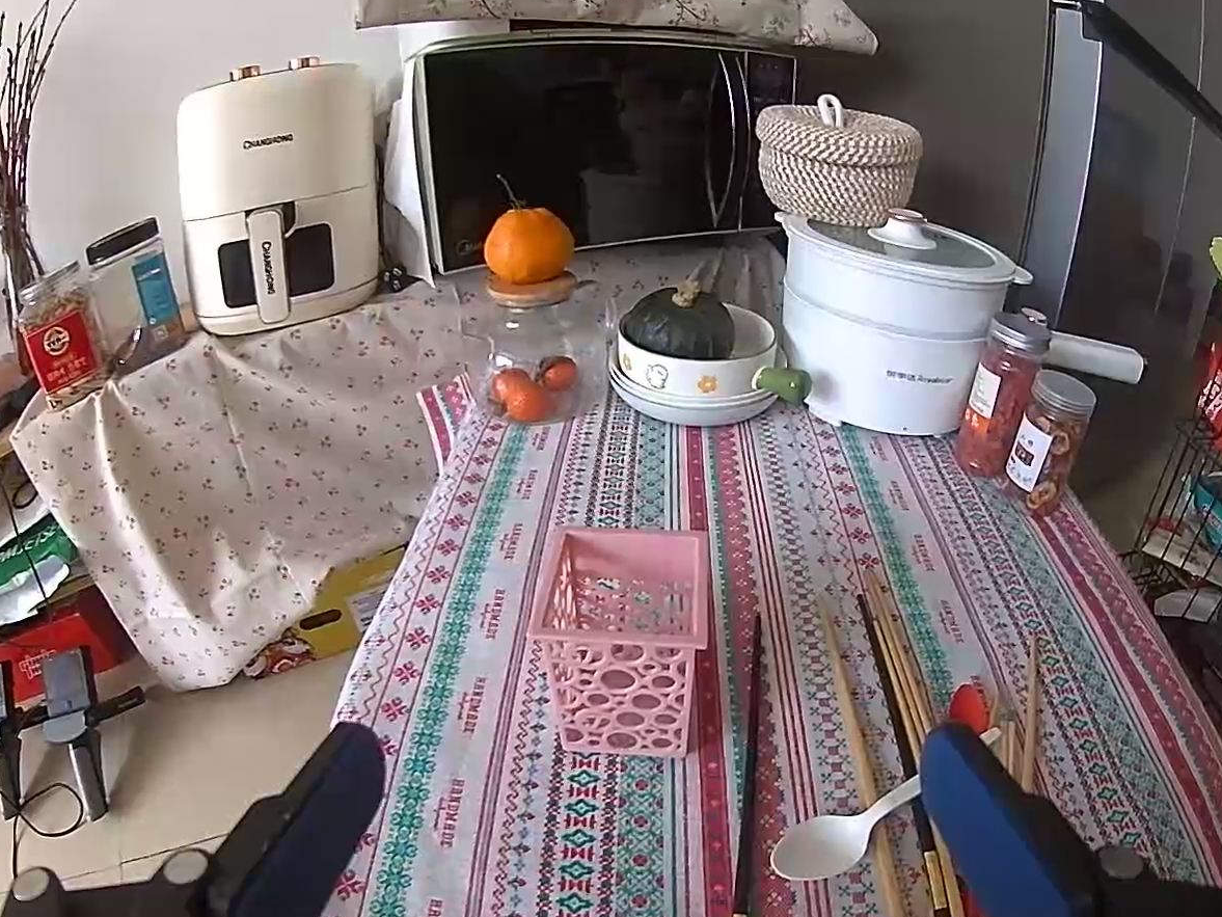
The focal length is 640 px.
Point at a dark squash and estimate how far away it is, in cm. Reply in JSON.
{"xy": [680, 323], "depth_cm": 53.1}
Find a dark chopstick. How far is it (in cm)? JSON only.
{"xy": [756, 674], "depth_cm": 36.8}
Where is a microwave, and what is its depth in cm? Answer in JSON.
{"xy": [617, 130], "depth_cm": 57.4}
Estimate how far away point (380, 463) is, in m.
0.714
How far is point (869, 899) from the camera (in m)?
0.259
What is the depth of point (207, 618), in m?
0.590
